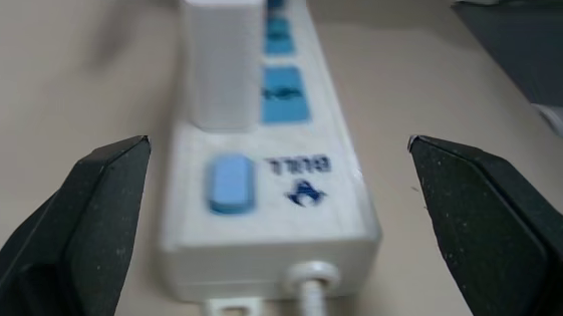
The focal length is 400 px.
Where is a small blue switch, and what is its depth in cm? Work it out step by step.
Position in the image: (229, 183)
Edges: (206, 184), (255, 184)
Span in the image = 255 - 206 = 49 px
Physical span ≈ 1.4 cm
Depth = focal length · physical span / span in the image = 400 · 1.4 / 49 = 11.4 cm
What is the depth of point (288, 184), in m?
0.12
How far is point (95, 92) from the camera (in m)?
0.20
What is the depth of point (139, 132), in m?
0.18
